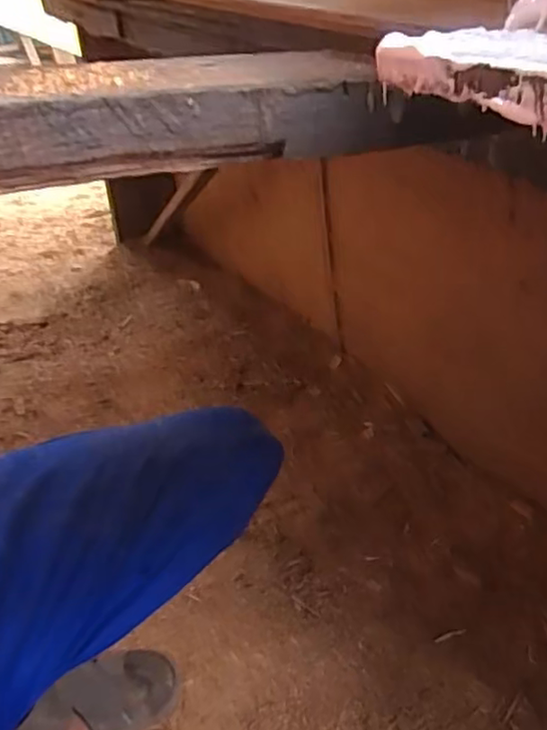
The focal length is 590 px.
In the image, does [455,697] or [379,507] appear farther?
[379,507]

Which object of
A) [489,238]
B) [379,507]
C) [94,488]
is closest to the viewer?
[94,488]

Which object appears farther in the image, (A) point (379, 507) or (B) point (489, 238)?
(A) point (379, 507)

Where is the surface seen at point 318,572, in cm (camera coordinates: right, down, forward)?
(7.0, 31.4, 84.7)

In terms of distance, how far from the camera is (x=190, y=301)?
5.741 feet

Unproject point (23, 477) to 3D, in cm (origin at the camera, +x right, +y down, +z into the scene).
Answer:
(-20.8, 10.8, 57.3)

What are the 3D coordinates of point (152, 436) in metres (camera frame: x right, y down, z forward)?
(-0.107, 0.076, 0.609)

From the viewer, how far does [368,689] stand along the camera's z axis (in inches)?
26.11

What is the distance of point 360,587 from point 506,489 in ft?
0.90

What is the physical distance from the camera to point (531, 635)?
64.6 centimetres

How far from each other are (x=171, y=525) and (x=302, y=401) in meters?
0.68

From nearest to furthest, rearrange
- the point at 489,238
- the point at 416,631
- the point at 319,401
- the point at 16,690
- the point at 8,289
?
the point at 16,690
the point at 416,631
the point at 489,238
the point at 319,401
the point at 8,289

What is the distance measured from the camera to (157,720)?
26.89 inches

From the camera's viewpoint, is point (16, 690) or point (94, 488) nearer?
point (16, 690)

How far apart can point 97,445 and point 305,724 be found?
0.39 metres

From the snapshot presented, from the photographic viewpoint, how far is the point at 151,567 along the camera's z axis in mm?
555

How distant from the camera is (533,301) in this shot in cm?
74.7

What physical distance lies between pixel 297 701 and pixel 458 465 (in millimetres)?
476

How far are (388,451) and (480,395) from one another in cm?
22.1

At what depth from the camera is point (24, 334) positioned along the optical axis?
5.732ft

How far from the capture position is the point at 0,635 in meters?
0.48

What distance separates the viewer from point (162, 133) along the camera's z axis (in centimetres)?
22.4

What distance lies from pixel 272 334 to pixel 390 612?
801mm
